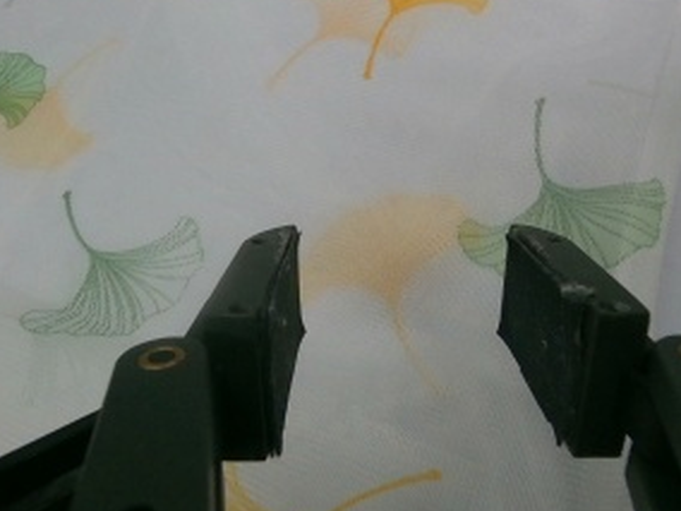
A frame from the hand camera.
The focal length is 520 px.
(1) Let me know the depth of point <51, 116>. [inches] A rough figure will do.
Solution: 8 in
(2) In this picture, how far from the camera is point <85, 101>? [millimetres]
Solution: 202 mm
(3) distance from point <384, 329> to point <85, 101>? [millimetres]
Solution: 148 mm
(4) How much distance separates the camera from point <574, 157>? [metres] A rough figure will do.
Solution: 0.15 m
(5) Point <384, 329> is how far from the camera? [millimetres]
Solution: 140 mm
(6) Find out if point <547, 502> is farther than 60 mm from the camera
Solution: Yep
